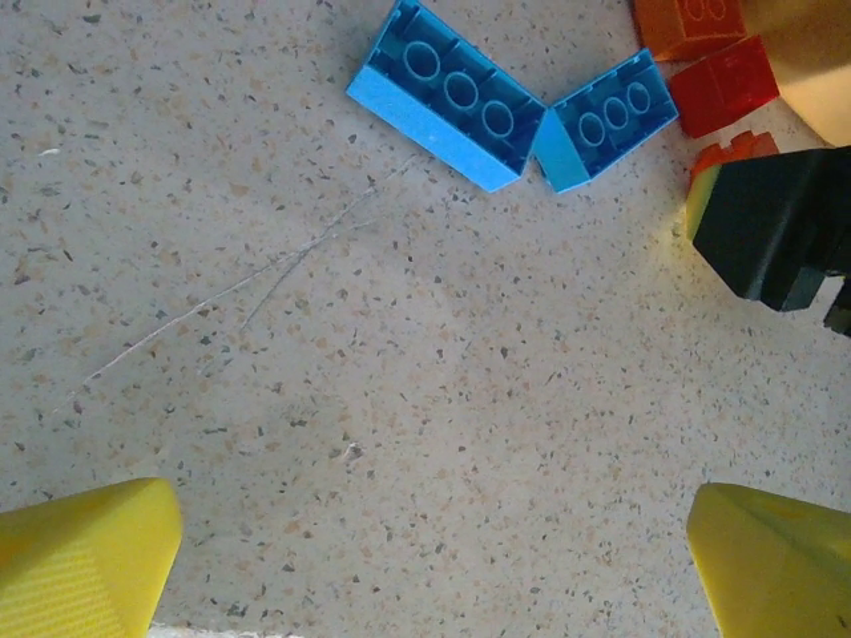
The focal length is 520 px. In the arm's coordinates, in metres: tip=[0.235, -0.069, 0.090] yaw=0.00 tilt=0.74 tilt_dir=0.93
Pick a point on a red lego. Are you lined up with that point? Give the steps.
Red lego: at (731, 83)
Spot straight below the gripper: (312, 447)
Error right in the picture ≈ 0.184 m
Error up in the picture ≈ 0.157 m
Picture right, in the arm's axes = (cos(yaw), sin(yaw)) = (cos(0.00), sin(0.00)) = (1.000, 0.000)
Picture up, in the arm's axes = (-sin(yaw), cos(yaw)) = (0.000, 1.000)
Move = error right · picture right + error up · picture up = 0.184 · (1.000, 0.000) + 0.157 · (0.000, 1.000) = (0.184, 0.157) m
New position = tip + move = (0.235, -0.069) + (0.184, 0.157) = (0.419, 0.088) m
Distance to move = √(0.184² + 0.157²) = 0.242 m
Lined up (within 0.02 m)? 0.242 ≥ 0.02, so no
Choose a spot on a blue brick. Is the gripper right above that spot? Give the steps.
Blue brick: at (423, 79)
Spot straight below the gripper: (312, 447)
Error right in the picture ≈ 0.026 m
Error up in the picture ≈ 0.117 m
Picture right, in the arm's axes = (cos(yaw), sin(yaw)) = (cos(0.00), sin(0.00)) = (1.000, 0.000)
Picture up, in the arm's axes = (-sin(yaw), cos(yaw)) = (0.000, 1.000)
Move = error right · picture right + error up · picture up = 0.026 · (1.000, 0.000) + 0.117 · (0.000, 1.000) = (0.026, 0.117) m
New position = tip + move = (0.235, -0.069) + (0.026, 0.117) = (0.261, 0.048) m
Distance to move = √(0.026² + 0.117²) = 0.120 m
Lined up (within 0.02 m)? 0.120 ≥ 0.02, so no
